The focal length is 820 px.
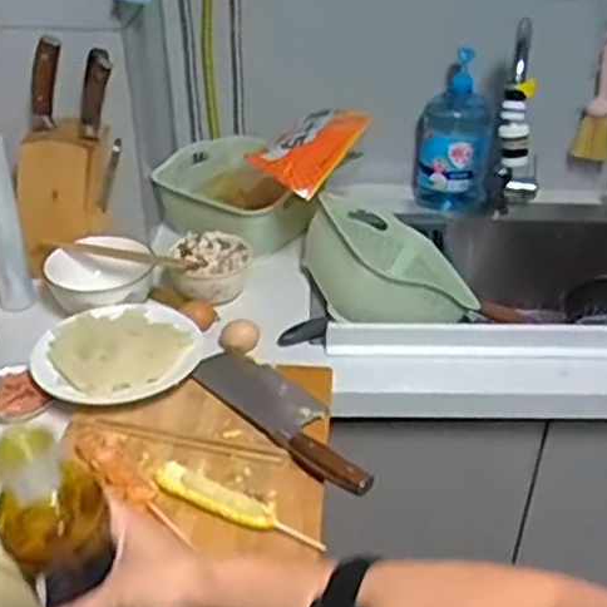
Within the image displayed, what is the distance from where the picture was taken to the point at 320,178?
1140mm

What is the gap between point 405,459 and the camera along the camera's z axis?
1.10 meters

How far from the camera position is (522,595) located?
0.40 metres

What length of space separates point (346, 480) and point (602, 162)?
81.1 cm

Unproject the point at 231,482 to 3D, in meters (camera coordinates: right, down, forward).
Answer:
(-0.079, 0.197, 0.892)

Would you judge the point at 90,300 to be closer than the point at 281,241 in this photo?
Yes

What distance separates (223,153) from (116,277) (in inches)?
13.27

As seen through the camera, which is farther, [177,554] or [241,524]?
[241,524]

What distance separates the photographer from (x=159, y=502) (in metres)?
0.84

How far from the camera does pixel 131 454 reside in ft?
2.97

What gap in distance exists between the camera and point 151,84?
1.37 m

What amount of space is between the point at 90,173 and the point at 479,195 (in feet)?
2.17

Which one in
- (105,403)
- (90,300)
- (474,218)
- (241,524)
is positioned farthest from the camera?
(474,218)

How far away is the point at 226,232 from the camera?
1.25 m

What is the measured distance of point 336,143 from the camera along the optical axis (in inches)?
45.04

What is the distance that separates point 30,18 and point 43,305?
381 mm

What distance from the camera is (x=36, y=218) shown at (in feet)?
3.80

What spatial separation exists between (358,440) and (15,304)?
0.51m

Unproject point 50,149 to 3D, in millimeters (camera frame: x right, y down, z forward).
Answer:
(-335, -203, 1112)

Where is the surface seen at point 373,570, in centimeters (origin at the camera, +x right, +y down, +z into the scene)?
(3.9, 15.1, 45.4)

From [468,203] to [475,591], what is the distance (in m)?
1.11

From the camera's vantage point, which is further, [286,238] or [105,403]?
[286,238]

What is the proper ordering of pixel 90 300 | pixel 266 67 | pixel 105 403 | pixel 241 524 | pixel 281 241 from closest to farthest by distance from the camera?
pixel 241 524 < pixel 105 403 < pixel 90 300 < pixel 281 241 < pixel 266 67
